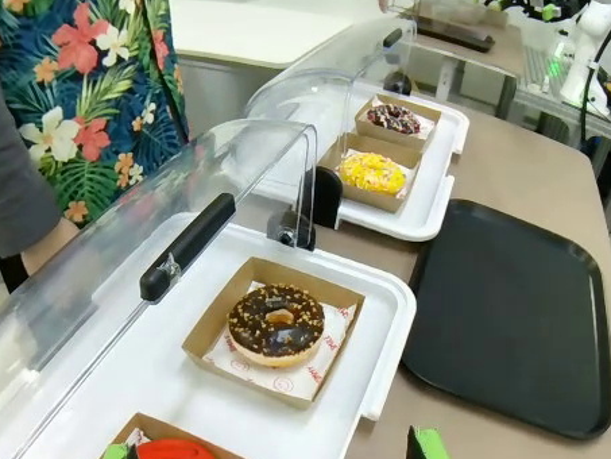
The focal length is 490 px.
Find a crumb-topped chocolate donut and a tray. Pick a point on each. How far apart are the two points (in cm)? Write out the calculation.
Crumb-topped chocolate donut: pixel (278, 321), depth ~ 46.5 cm
Tray: pixel (509, 331), depth ~ 49.6 cm
Offset across the image ~ 26.5 cm
Depth offset = 49.6 - 46.5 = 3.1 cm
Total distance = sqrt(offset across the image**2 + depth offset**2) = sqrt(26.5**2 + 3.1**2) = 26.7 cm
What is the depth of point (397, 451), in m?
0.401
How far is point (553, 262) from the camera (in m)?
0.580
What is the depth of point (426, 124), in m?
0.795
